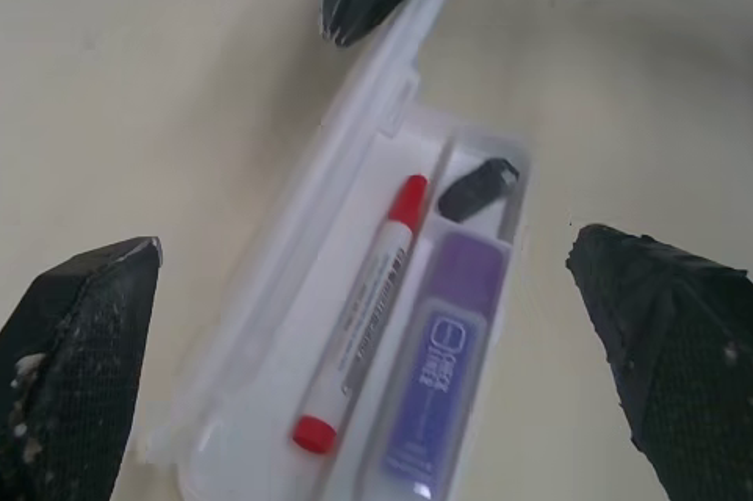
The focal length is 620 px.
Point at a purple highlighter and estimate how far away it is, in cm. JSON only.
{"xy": [409, 465], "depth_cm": 20.1}
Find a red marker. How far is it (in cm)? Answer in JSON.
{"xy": [357, 334], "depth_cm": 23.9}
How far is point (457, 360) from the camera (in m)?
0.222
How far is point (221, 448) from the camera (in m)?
0.213
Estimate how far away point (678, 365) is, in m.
0.075
